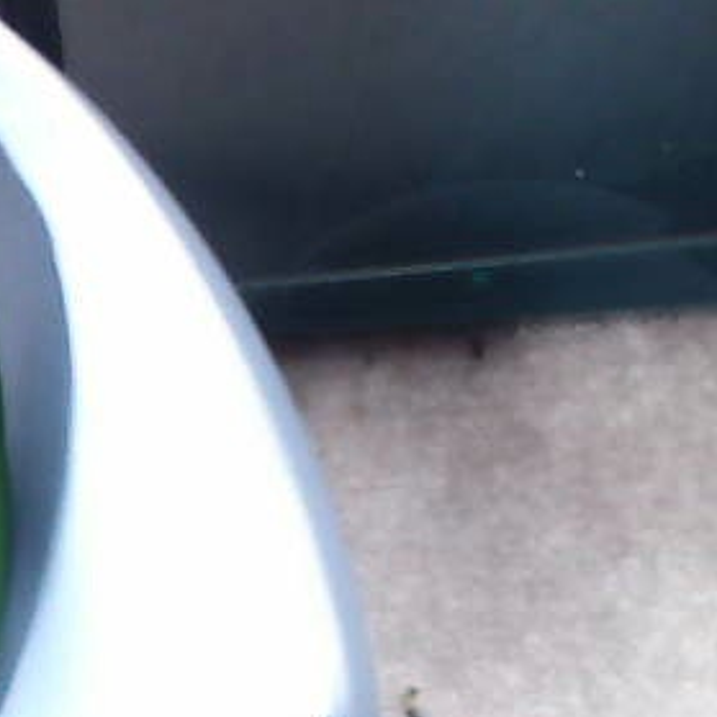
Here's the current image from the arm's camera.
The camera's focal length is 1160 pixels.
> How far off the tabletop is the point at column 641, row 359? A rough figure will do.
0 cm.
